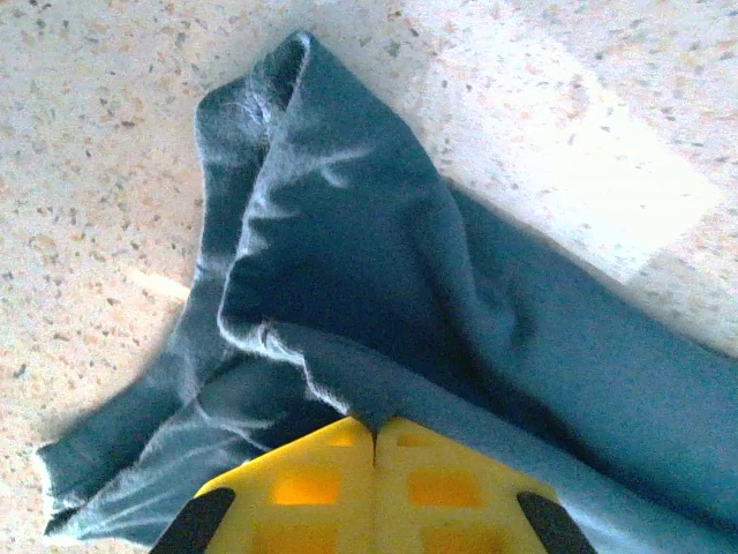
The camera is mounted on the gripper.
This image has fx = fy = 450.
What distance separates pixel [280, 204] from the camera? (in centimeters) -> Approximately 12.6 cm
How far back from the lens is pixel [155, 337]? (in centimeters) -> Approximately 16.1 cm
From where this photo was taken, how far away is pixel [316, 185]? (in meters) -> Approximately 0.126 m
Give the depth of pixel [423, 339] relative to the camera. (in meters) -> Approximately 0.156 m
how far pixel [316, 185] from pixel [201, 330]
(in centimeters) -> Approximately 6.7 cm
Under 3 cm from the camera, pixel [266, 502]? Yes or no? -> No
